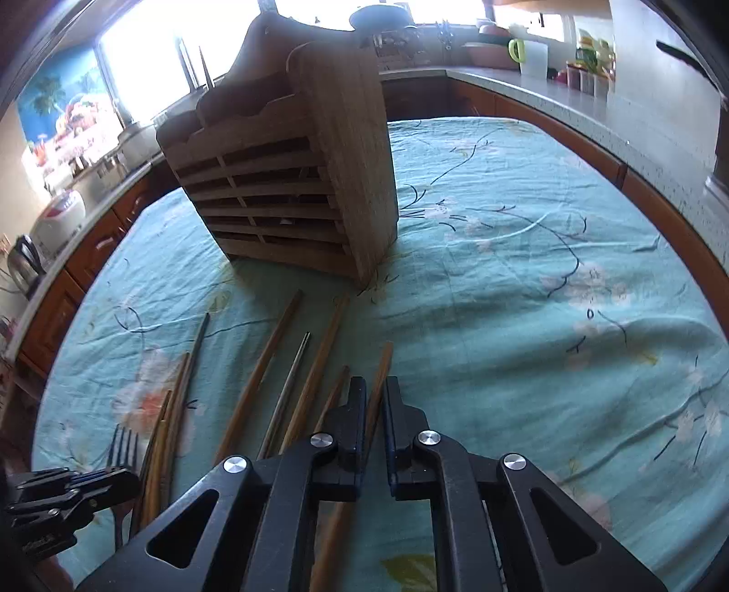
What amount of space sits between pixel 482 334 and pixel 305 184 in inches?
4.56

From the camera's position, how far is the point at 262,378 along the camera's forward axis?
144mm

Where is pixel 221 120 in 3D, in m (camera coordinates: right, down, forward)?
(-0.077, -0.100, 0.105)

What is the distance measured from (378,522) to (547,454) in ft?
0.25

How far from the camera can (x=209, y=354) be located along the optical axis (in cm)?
16.3

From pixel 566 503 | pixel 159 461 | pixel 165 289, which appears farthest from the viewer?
pixel 165 289

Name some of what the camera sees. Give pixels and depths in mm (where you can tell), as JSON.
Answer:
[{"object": "wooden chopstick", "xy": [383, 369], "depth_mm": 134}, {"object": "fork", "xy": [122, 449]}, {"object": "holder", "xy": [292, 182], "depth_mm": 125}]

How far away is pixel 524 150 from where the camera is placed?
268mm

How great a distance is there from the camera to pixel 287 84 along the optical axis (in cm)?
8.4

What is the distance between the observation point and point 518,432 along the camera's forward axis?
102mm

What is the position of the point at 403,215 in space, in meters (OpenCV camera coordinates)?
(0.026, -0.077, 0.211)

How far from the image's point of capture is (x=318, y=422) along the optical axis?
121mm

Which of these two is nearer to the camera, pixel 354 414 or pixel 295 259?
pixel 354 414

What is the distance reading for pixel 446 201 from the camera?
8.42 inches

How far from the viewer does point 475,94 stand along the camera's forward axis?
60.0cm

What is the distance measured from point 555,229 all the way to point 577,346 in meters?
0.10

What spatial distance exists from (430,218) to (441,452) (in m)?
0.17

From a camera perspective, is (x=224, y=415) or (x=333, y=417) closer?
(x=333, y=417)
